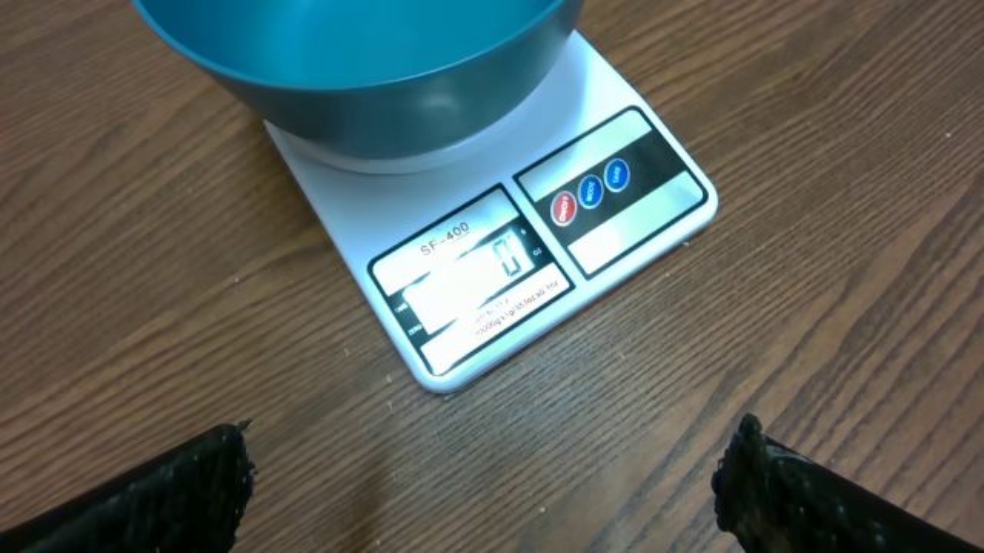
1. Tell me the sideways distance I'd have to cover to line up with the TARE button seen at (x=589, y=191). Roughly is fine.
4 cm to the right
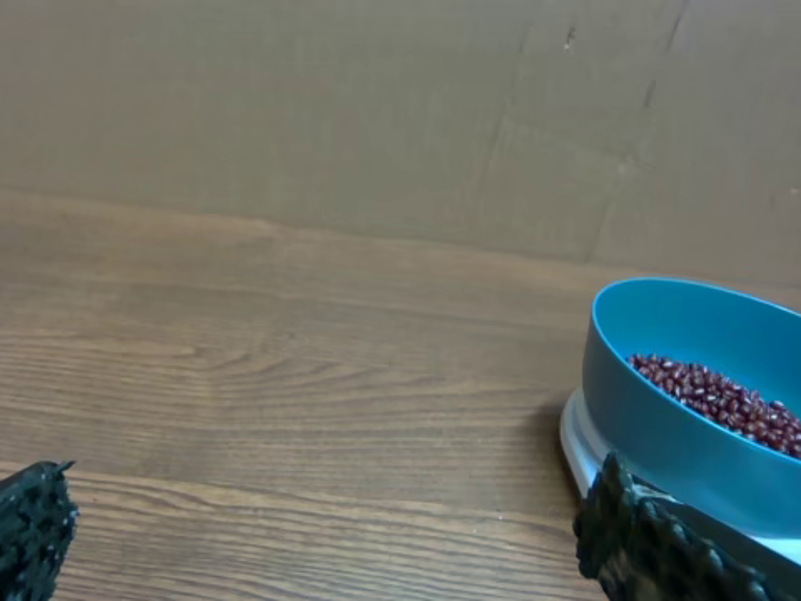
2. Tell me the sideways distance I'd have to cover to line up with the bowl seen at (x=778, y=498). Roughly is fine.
19 cm to the right
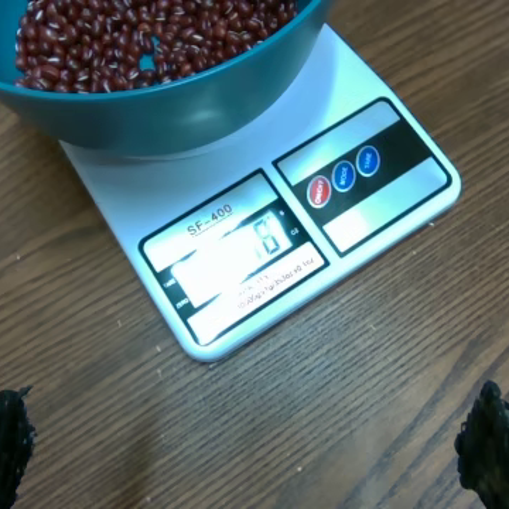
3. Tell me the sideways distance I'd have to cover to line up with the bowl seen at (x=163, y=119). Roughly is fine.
3 cm to the left
